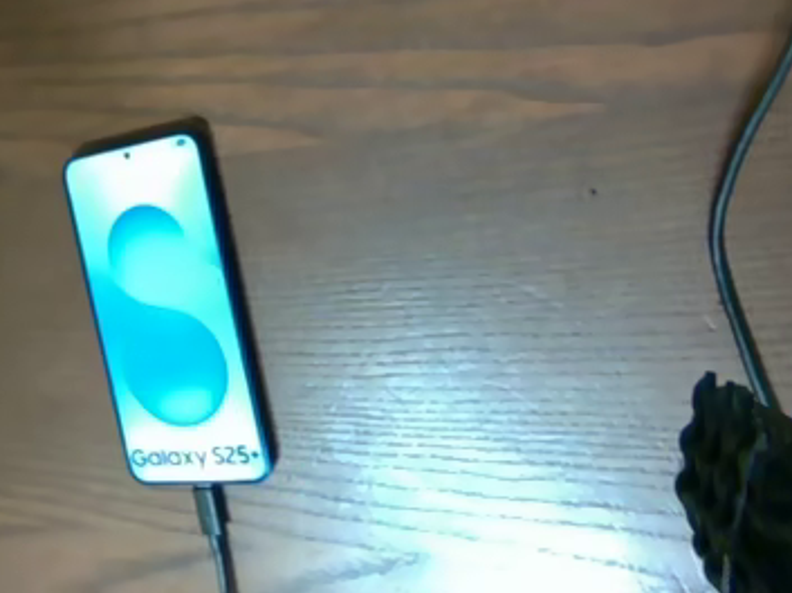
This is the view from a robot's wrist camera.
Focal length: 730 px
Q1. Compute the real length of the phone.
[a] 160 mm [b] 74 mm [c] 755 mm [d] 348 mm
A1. a

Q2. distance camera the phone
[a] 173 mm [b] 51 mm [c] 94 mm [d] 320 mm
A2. d

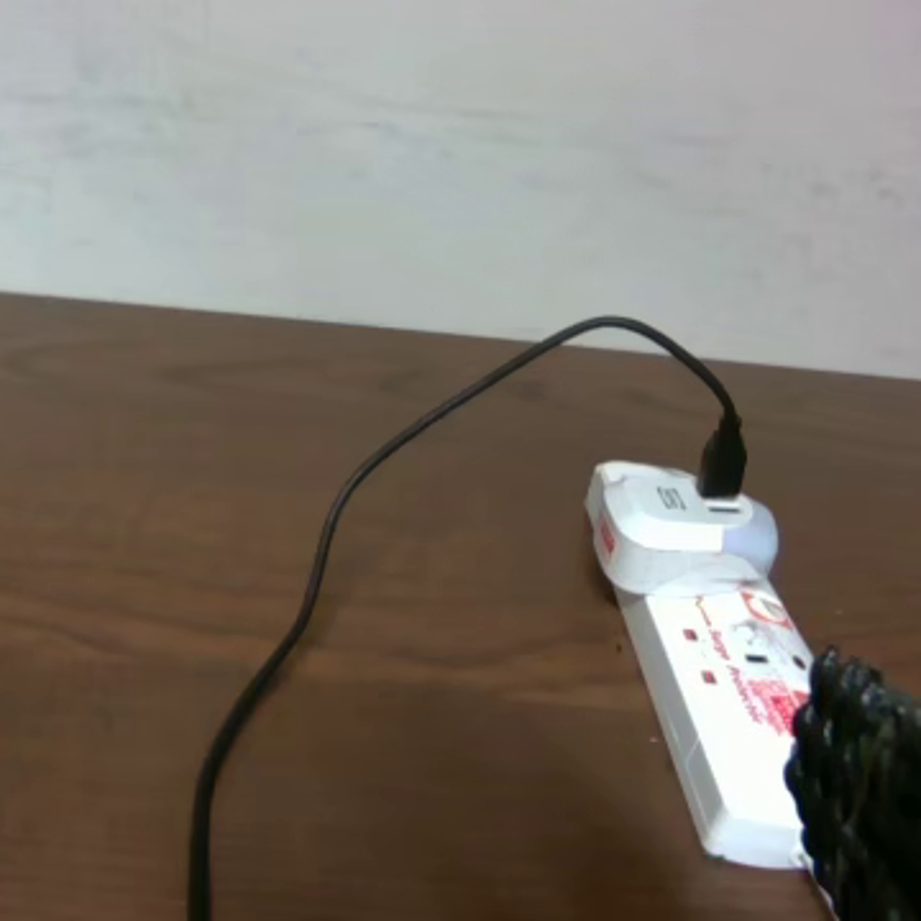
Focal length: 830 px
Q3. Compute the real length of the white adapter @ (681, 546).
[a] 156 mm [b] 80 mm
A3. a

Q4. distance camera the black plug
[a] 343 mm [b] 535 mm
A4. a

